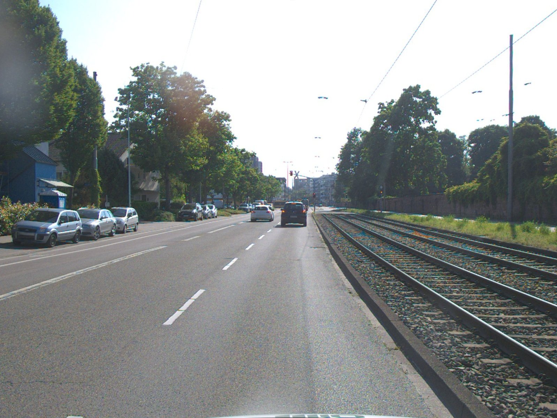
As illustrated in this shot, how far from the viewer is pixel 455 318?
25.8 ft

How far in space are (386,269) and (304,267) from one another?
80.8 inches

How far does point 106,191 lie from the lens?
5020 cm

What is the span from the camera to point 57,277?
1189 cm

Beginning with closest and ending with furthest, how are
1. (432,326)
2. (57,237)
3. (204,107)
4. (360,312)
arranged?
(432,326) < (360,312) < (57,237) < (204,107)

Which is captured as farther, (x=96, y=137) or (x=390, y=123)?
(x=390, y=123)

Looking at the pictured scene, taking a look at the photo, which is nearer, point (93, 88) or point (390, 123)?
point (93, 88)

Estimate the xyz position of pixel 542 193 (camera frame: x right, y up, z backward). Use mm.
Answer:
(15469, 868, -32584)

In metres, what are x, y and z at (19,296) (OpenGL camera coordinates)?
(-4.27, -1.37, -9.37)

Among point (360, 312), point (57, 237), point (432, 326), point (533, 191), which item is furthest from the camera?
point (533, 191)

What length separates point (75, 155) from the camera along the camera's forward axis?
3951 cm

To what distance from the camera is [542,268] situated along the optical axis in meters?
13.6

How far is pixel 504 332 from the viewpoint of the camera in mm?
6175

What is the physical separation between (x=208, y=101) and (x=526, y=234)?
42145 millimetres

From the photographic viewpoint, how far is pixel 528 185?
34.3 m

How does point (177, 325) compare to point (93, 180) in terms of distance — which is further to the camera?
point (93, 180)

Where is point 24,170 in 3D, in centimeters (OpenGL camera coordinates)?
(-1545, 226, -3453)

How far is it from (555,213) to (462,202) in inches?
616

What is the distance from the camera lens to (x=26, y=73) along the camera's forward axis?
27.8 meters

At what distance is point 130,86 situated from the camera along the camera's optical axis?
54761 mm

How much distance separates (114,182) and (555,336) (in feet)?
156

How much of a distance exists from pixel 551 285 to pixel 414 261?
5188 millimetres

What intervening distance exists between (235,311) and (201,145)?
51.4 m
